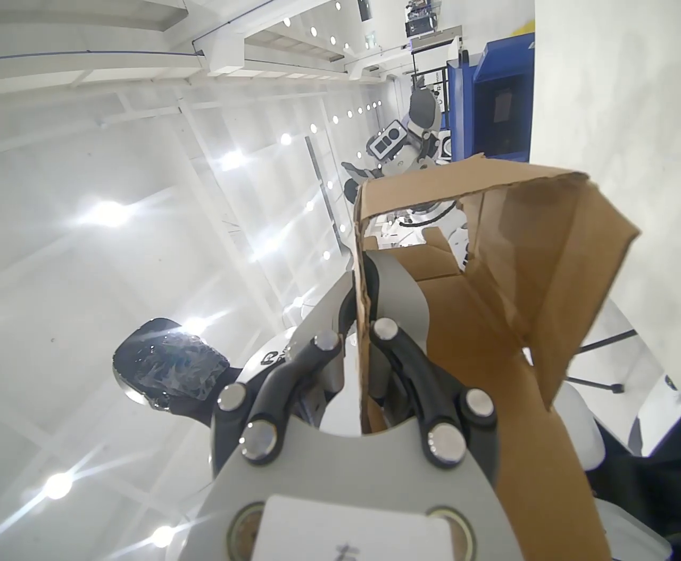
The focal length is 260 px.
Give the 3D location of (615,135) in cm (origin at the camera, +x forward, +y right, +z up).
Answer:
(32.6, 36.4, 18.1)

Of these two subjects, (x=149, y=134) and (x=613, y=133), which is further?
(x=149, y=134)

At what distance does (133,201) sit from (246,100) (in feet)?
9.205

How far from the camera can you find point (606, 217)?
8.2cm

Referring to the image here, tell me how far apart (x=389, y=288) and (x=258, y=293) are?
14.981ft

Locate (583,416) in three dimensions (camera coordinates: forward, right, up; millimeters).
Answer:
(368, 358, -230)

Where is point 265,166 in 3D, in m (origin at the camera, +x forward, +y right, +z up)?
(4.760, -1.557, 1.924)

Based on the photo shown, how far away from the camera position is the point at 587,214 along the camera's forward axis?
3.52 inches

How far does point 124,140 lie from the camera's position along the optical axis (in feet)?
9.903

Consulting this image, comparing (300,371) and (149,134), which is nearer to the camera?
(300,371)

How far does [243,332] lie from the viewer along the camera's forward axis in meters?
4.084

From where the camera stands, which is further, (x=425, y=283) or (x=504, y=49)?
(x=504, y=49)

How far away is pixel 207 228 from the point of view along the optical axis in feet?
12.456

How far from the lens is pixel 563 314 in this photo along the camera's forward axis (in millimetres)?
110

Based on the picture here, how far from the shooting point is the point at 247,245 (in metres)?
4.310

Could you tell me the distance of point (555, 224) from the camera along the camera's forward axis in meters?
0.106

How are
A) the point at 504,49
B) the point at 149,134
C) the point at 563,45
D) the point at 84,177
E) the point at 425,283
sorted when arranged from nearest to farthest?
the point at 425,283, the point at 563,45, the point at 504,49, the point at 84,177, the point at 149,134

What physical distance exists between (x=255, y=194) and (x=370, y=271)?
4.888 m

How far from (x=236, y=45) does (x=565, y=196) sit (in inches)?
206.98

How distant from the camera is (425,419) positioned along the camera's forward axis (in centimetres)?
6.1

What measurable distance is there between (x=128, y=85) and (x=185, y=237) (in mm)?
2119

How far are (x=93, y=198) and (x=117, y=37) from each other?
2.152 metres

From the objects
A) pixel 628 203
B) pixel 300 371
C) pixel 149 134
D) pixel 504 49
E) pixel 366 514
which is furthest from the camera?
pixel 149 134
